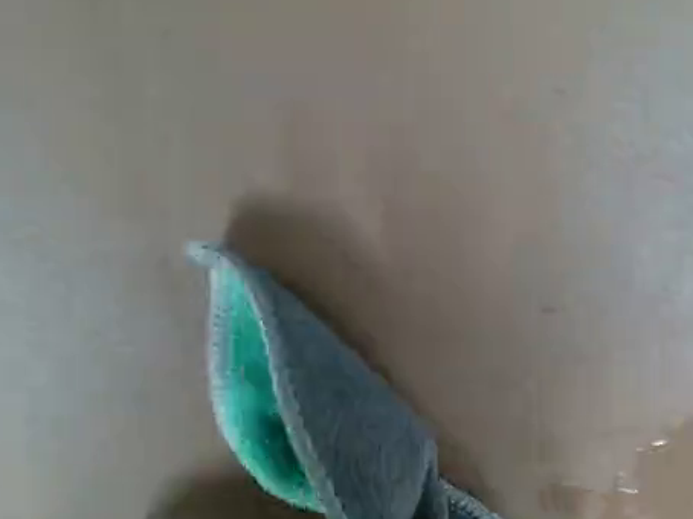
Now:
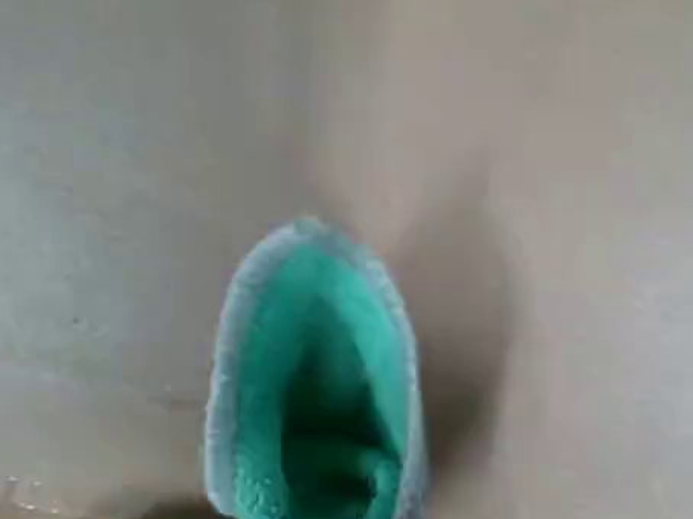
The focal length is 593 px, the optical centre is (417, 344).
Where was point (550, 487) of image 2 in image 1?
out of view
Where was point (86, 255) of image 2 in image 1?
[687, 252]
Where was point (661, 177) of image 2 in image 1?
out of view
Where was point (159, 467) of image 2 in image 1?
out of view
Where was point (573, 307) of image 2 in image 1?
out of view
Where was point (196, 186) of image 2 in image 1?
out of view
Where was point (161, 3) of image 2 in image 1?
out of view
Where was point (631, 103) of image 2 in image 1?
out of view
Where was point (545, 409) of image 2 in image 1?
out of view
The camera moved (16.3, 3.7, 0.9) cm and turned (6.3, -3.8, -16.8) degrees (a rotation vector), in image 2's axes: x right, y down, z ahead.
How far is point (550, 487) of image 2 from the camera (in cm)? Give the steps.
Same point in image 1: out of view, so can't triangulate
Depth: about 15.0 cm
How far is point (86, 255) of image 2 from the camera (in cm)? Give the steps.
Same point in image 1: (687, 252)
Lens distortion: small
Without the rotation = (687, 252) rotated by (-6.3, 3.8, 16.8) degrees = (741, 405)
Shift in x = 741 - 86 = 655 px
Pixels from centre = 741 - 417 = 324 px
Depth = (focal length * move right - pixels from centre * move ahead) / shift = (593 * 16.3 - 324 * 0.9) / 655 = (9665.9 - 291.6) / 655 = 9374.3 / 655 = 14.3 cm
